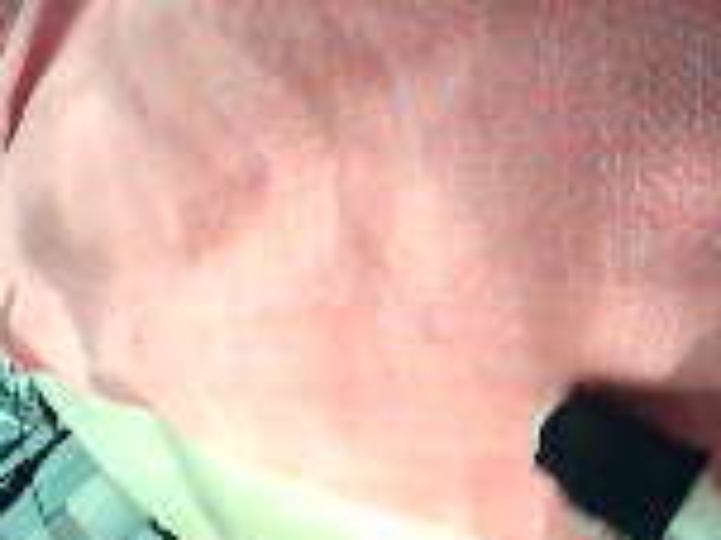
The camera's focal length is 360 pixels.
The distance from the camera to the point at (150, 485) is 254 mm.
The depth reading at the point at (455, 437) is 76 mm.
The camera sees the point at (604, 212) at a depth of 50 mm.
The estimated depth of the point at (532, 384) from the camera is 63 mm.
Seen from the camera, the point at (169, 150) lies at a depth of 102 mm.
